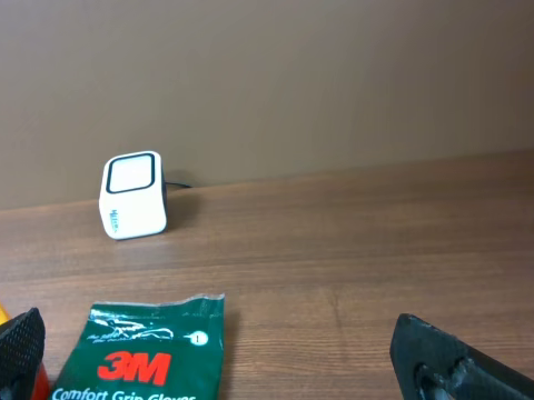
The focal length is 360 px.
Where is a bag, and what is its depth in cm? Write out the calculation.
Pixel: (148, 351)
Edges: (76, 347), (223, 347)
Size in the image = 223 − 76 = 147 px
Real size ≈ 13.2 cm
Depth = focal length × real size / size in the image = 360 × 13.2 / 147 = 32.3 cm
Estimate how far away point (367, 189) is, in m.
0.532
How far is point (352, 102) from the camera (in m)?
0.553
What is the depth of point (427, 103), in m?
0.545
